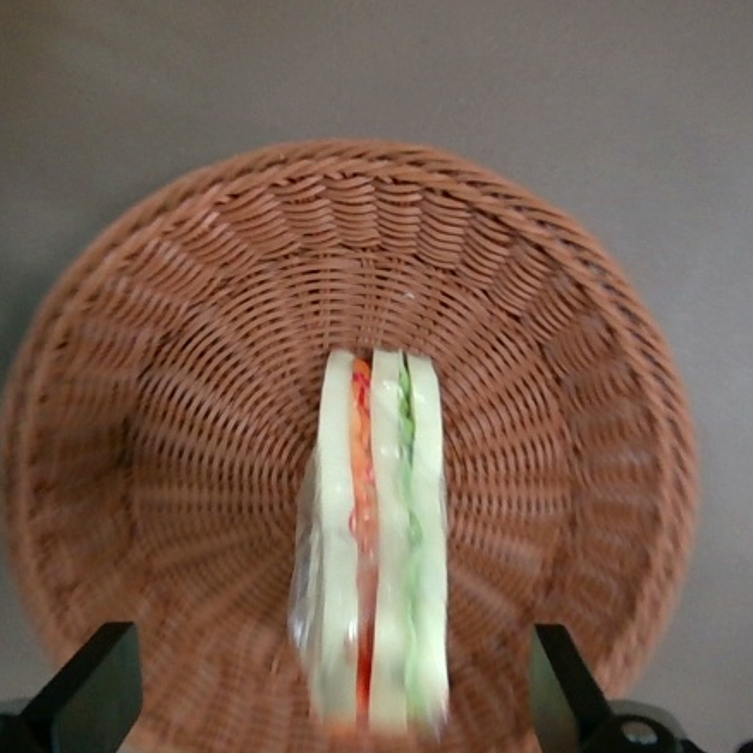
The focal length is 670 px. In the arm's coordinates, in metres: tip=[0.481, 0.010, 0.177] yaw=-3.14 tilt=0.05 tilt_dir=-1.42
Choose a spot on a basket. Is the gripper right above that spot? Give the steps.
Basket: at (145, 432)
Going straight down, the gripper lands at: (356, 539)
Error right in the image ≈ -0.105 m
Error up in the image ≈ 0.029 m
Image right, in the arm's axes = (cos(yaw), sin(yaw)) = (cos(-3.14), sin(-3.14)) = (-1.000, -0.002)
Image up, in the arm's axes = (-sin(yaw), cos(yaw)) = (0.002, -1.000)
Move = error right · image right + error up · image up = -0.105 · (-1.000, -0.002) + 0.029 · (0.002, -1.000) = (0.105, -0.029) m
Target = tip + move = (0.481, 0.010) + (0.105, -0.029) = (0.586, -0.019) m
Length of the move = √(0.105² + (-0.029)²) = 0.109 m
Lined up (within 0.02 m)? 0.109 ≥ 0.02, so no
